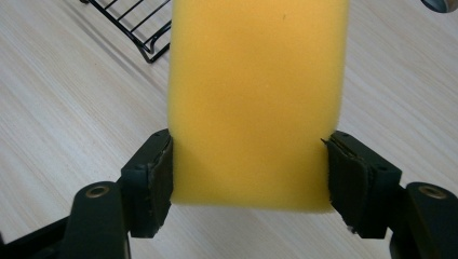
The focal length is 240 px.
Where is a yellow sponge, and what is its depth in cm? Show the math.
Position in the image: (258, 50)
Edge pixels: (169, 97), (338, 106)
Size in the image = sqrt((338 - 169)^2 + (106 - 97)^2) = 169 px
Real size ≈ 6.7 cm
Distance = focal length * real size / size in the image = 240 * 6.7 / 169 = 9.5 cm
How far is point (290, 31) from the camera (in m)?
0.088
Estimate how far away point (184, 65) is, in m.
0.091
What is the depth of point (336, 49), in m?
0.089
